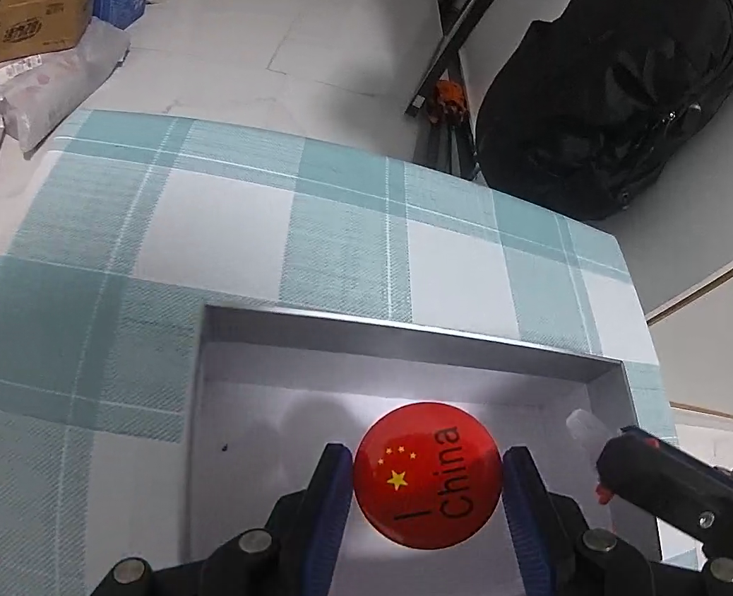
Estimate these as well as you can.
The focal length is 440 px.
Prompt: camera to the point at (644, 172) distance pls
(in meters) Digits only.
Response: 0.408

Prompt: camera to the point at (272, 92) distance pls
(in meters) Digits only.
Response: 0.954

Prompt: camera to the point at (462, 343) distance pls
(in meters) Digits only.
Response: 0.156

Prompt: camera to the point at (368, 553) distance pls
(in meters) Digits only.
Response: 0.154

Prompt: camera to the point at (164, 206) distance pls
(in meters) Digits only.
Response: 0.208

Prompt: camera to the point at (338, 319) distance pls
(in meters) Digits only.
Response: 0.139

